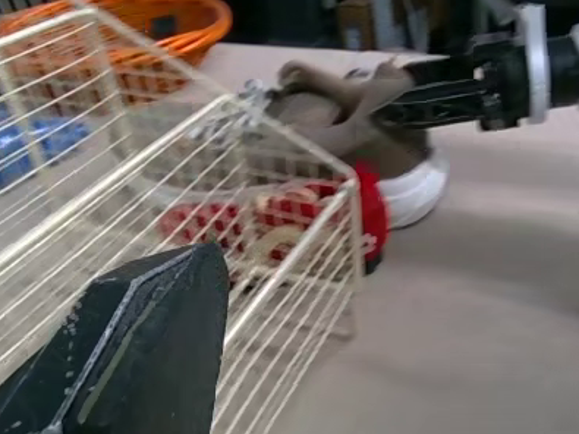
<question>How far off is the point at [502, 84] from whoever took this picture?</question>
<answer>0.330 meters</answer>
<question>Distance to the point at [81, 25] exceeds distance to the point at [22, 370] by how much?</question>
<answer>0.241 meters</answer>
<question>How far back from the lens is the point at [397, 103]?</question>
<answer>0.361 meters</answer>
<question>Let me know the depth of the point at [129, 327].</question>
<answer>0.069 meters</answer>
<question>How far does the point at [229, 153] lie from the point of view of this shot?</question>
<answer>0.320 meters</answer>
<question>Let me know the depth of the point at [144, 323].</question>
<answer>0.070 meters</answer>
